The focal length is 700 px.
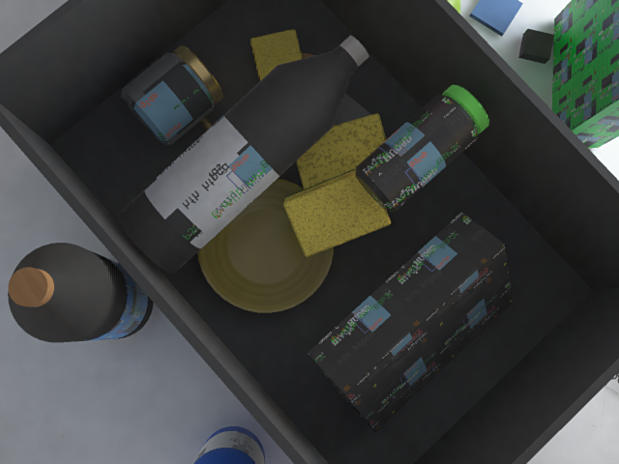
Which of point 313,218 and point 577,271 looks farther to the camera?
point 577,271

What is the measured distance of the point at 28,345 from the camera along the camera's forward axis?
2.705 ft

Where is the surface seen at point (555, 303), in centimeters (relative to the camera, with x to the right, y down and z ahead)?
(30.4, 8.8, 86.3)

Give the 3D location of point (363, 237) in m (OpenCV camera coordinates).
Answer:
(0.066, 0.007, 0.861)

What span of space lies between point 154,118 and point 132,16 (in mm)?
111

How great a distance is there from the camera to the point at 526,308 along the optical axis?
2.820 ft

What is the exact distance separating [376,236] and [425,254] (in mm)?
135

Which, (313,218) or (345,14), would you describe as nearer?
(313,218)

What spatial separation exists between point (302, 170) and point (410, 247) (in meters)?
0.178

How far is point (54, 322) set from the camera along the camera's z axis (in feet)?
1.881

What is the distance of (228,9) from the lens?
2.927 ft

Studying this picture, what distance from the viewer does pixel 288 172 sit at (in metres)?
0.867

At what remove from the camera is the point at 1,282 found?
2.732 feet

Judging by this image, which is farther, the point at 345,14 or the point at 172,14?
the point at 345,14

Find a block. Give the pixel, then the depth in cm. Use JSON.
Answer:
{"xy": [536, 45], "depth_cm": 89.4}

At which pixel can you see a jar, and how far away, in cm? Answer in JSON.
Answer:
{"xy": [422, 147], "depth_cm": 68.1}

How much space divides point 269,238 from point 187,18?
28.8 cm

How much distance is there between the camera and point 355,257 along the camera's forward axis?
0.857 metres

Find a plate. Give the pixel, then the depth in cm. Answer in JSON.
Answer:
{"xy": [263, 257], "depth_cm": 84.6}

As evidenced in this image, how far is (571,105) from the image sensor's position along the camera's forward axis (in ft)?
2.755
